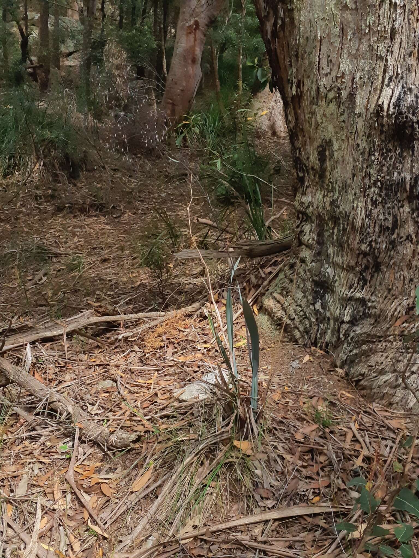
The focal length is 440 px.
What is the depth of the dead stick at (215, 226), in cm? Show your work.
Endpoints: (195, 218), (235, 233)
Actual span: about 34.2 cm
Apparent span = sqrt((235 - 195)^2 + (233 - 218)^2) = 43 px
Distance = focal length * actual span / apparent span = 440 * 34.2 / 43 = 350.0 cm
